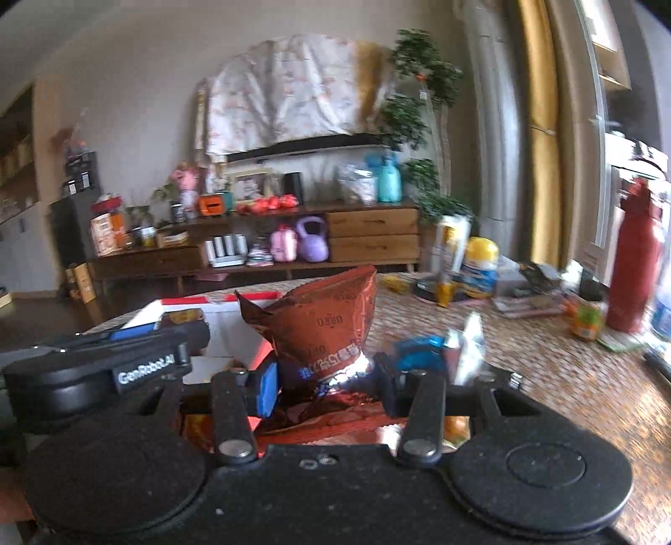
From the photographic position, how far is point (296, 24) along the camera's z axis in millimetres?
1428

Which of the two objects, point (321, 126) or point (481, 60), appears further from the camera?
point (321, 126)

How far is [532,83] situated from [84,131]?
3.22 m

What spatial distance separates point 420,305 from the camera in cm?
55.0

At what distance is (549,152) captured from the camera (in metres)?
1.16

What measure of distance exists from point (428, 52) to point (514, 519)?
1739mm

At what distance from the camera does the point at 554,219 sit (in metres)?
1.26

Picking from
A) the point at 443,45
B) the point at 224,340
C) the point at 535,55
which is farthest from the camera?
the point at 443,45

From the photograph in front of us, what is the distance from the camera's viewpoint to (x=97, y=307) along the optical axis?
1834 mm

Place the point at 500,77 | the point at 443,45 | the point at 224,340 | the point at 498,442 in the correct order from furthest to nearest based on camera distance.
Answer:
1. the point at 443,45
2. the point at 500,77
3. the point at 224,340
4. the point at 498,442

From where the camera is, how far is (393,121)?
1.46 metres

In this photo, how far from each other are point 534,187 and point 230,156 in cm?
178.0

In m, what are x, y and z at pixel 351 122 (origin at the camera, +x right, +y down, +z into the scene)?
(0.123, -0.936, 1.623)

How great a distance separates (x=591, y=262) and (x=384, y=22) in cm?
178.2

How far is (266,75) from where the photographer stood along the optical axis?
1.54 meters

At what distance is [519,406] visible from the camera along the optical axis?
0.07 m

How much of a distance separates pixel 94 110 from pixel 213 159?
1.44m

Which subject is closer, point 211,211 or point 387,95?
point 387,95

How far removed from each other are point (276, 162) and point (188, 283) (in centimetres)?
100.9

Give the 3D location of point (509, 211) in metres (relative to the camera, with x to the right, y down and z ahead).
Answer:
(0.943, -0.390, 1.418)

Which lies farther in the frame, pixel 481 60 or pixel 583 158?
pixel 481 60

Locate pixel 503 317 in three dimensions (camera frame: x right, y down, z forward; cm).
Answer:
(29.5, 5.6, 47.3)

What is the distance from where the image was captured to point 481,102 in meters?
1.30
